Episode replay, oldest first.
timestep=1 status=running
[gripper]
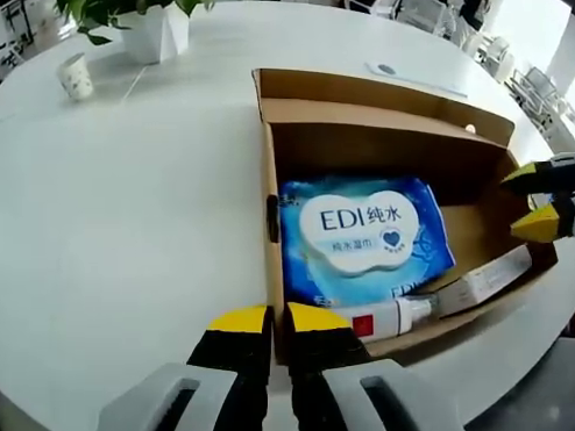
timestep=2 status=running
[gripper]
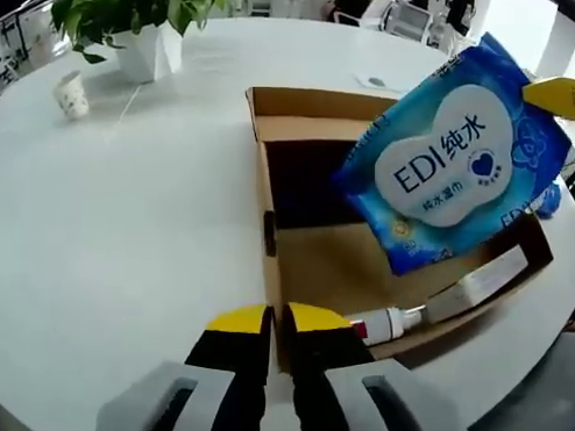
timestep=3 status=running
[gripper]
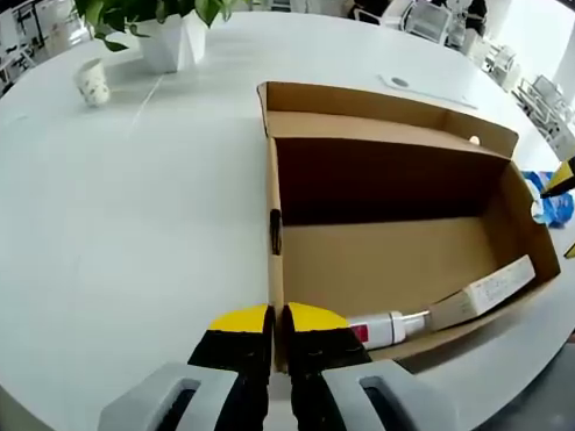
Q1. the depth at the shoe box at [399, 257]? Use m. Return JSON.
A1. {"estimate_m": 0.224}

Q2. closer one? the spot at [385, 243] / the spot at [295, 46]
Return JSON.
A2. {"estimate": "spot at [385, 243]"}

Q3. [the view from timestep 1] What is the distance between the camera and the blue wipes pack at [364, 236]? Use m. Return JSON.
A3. {"estimate_m": 0.193}

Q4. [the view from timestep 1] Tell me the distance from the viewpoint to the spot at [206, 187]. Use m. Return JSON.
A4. {"estimate_m": 0.239}

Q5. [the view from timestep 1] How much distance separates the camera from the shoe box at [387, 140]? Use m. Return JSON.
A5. {"estimate_m": 0.189}

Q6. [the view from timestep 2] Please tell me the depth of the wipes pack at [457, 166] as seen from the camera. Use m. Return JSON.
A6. {"estimate_m": 0.129}

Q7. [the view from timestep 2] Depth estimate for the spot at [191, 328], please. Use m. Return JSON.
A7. {"estimate_m": 0.178}

